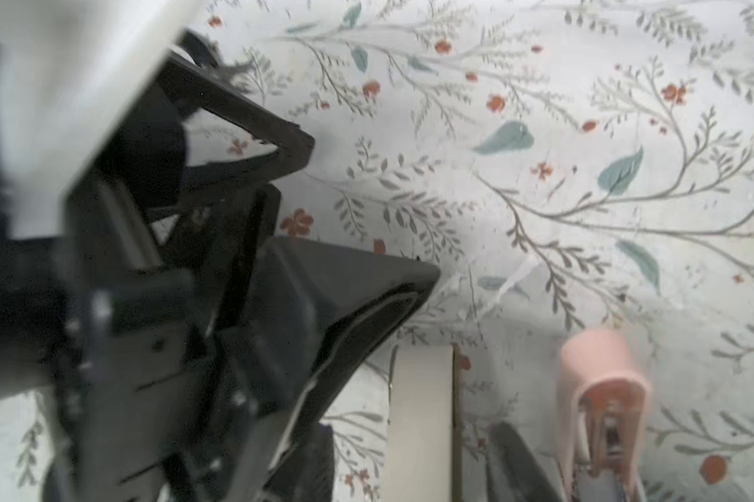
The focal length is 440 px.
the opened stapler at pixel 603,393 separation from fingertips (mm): 60
